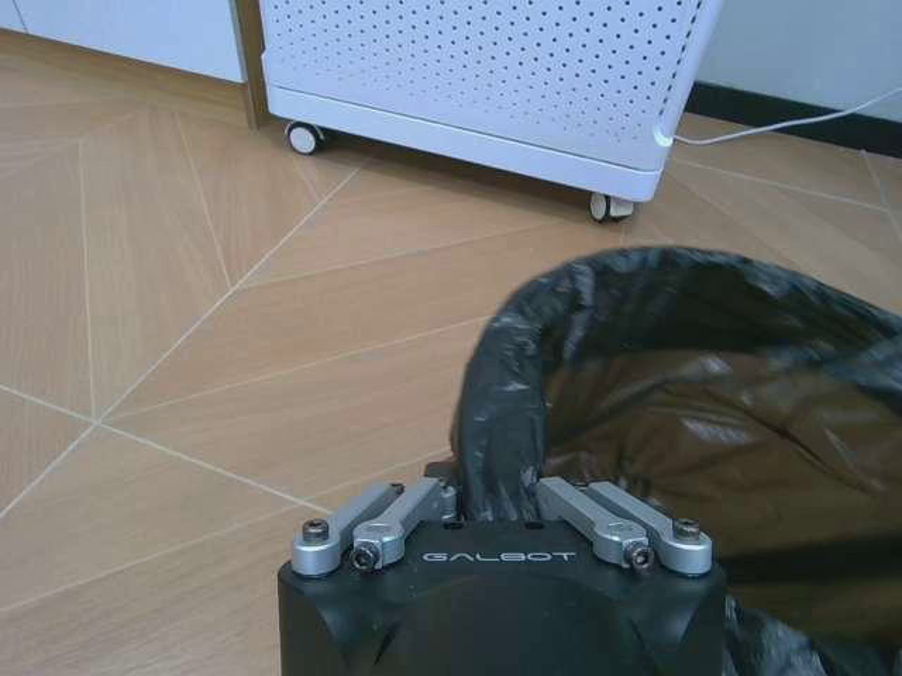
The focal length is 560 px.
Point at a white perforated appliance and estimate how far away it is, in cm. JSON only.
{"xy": [565, 92], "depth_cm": 65.6}
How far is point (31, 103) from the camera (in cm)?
88.4
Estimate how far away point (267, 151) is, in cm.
84.4
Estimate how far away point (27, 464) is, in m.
0.45
